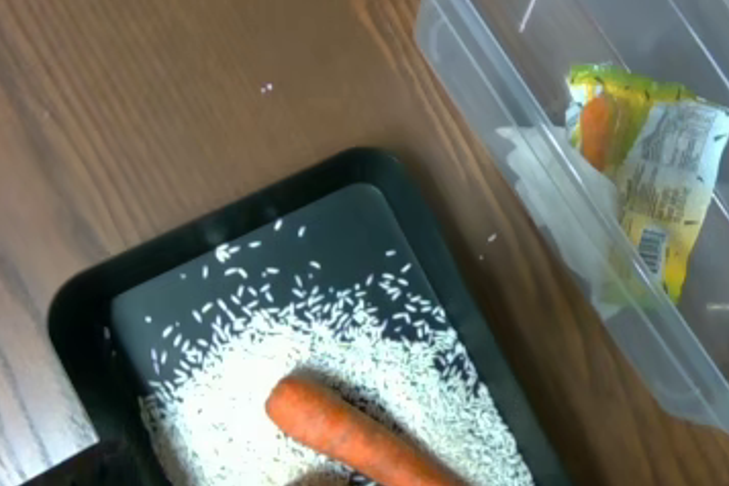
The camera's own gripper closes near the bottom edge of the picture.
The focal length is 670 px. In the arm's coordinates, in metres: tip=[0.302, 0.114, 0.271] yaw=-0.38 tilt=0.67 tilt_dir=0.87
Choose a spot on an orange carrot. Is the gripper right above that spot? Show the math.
Orange carrot: pixel (372, 448)
Where the gripper would land: (329, 383)
Offset right in the picture ~ 0.021 m
Offset up in the picture ~ -0.031 m
Picture right, in the arm's axes = (cos(yaw), sin(yaw)) = (cos(-0.38), sin(-0.38)) = (0.929, -0.371)
Picture up, in the arm's axes = (-sin(yaw), cos(yaw)) = (0.371, 0.929)
Move = offset right * picture right + offset up * picture up = 0.021 * (0.929, -0.371) + (-0.031) * (0.371, 0.929) = (0.008, -0.037) m
New position = tip + move = (0.302, 0.114) + (0.008, -0.037) = (0.310, 0.077) m
Length of the move = sqrt(0.008**2 + (-0.037)**2) = 0.038 m
Lined up (within 0.02 m)? 0.038 >= 0.02, so no
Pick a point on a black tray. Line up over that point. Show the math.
Black tray: pixel (107, 286)
Where the gripper would land: (329, 383)
Offset right in the picture ~ -0.114 m
Offset up in the picture ~ 0.048 m
Picture right, in the arm's axes = (cos(yaw), sin(yaw)) = (cos(-0.38), sin(-0.38)) = (0.929, -0.371)
Picture up, in the arm's axes = (-sin(yaw), cos(yaw)) = (0.371, 0.929)
Move = offset right * picture right + offset up * picture up = -0.114 * (0.929, -0.371) + 0.048 * (0.371, 0.929) = (-0.088, 0.087) m
New position = tip + move = (0.302, 0.114) + (-0.088, 0.087) = (0.214, 0.201) m
Length of the move = sqrt((-0.088)**2 + 0.087**2) = 0.124 m
Lined up already (within 0.02 m)? 0.124 >= 0.02, so no
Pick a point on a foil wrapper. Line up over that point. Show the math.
Foil wrapper: pixel (658, 166)
Where the gripper would land: (329, 383)
Offset right in the picture ~ 0.181 m
Offset up in the picture ~ 0.126 m
Picture right, in the arm's axes = (cos(yaw), sin(yaw)) = (cos(-0.38), sin(-0.38)) = (0.929, -0.371)
Picture up, in the arm's axes = (-sin(yaw), cos(yaw)) = (0.371, 0.929)
Move = offset right * picture right + offset up * picture up = 0.181 * (0.929, -0.371) + 0.126 * (0.371, 0.929) = (0.215, 0.050) m
New position = tip + move = (0.302, 0.114) + (0.215, 0.050) = (0.517, 0.164) m
Length of the move = sqrt(0.215**2 + 0.050**2) = 0.221 m
Lined up already (within 0.02 m)? 0.221 >= 0.02, so no
